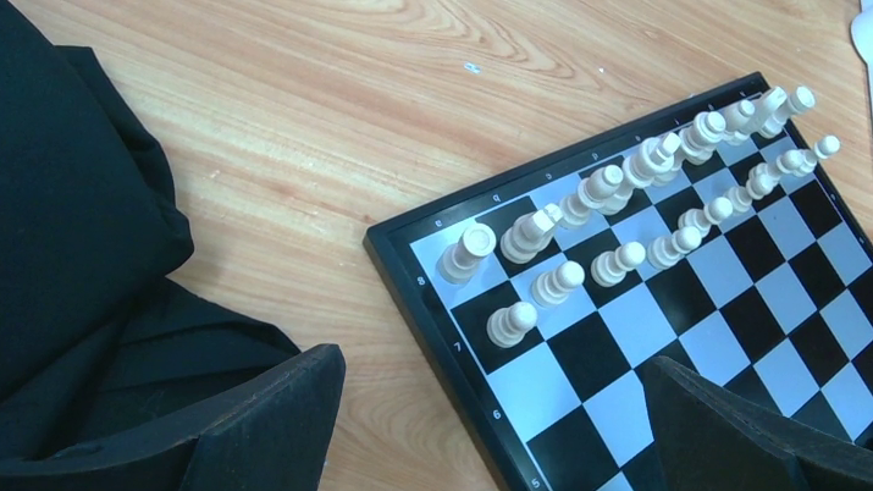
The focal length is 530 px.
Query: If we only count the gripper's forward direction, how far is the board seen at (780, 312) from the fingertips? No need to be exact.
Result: 10 cm
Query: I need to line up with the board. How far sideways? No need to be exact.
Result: Right 15 cm
